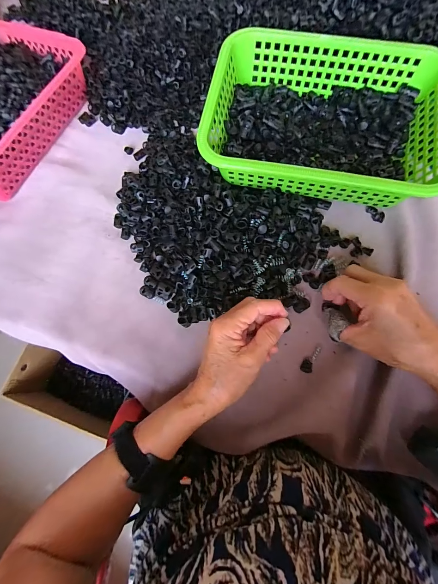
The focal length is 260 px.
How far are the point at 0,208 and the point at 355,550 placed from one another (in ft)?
2.041

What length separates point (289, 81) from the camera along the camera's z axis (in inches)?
15.67

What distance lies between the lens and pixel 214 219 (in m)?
0.341

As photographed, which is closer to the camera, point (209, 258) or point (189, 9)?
point (209, 258)

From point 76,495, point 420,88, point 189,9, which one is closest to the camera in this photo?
point 76,495

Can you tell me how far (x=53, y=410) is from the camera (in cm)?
71.4

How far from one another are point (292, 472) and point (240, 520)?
0.071 meters

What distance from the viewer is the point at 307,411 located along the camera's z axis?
290 mm

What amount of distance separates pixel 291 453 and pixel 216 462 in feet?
0.297

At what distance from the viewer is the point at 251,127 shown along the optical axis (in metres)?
0.357

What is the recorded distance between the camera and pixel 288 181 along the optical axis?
13.49 inches

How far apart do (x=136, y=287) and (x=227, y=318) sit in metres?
0.153

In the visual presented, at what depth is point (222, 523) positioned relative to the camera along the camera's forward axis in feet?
0.855

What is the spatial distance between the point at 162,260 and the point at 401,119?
38.8 cm

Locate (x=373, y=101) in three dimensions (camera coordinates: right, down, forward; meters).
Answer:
(0.219, -0.271, 0.376)

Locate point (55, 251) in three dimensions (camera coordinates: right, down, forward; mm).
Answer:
(-232, -58, 374)

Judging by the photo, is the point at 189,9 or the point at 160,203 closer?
the point at 160,203

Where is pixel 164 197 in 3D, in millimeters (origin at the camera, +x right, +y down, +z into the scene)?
(-76, -132, 373)

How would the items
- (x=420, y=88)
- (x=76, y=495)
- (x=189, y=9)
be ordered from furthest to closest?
(x=189, y=9)
(x=420, y=88)
(x=76, y=495)

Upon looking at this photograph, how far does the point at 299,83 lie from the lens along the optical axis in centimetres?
39.9

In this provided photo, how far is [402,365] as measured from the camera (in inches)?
9.92

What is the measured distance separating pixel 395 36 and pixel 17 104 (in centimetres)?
57.9

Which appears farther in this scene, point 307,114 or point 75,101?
point 75,101
